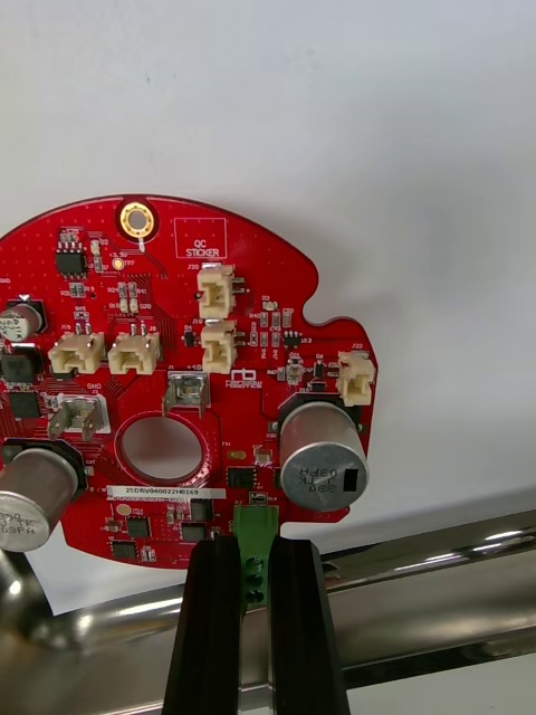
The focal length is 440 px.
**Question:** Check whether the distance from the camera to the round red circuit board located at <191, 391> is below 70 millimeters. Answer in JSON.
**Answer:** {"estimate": false}

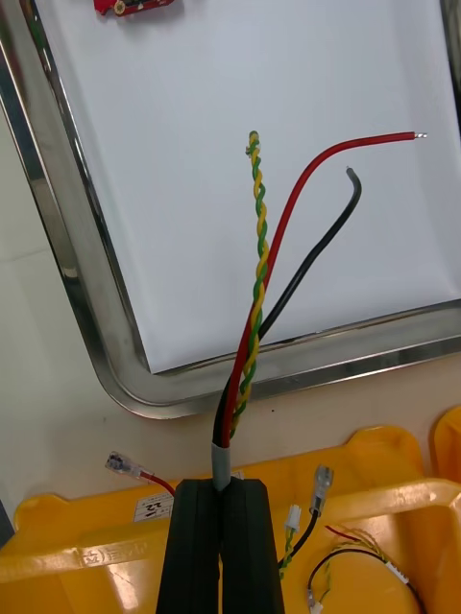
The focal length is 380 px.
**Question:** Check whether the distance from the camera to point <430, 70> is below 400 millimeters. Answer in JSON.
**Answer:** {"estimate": true}

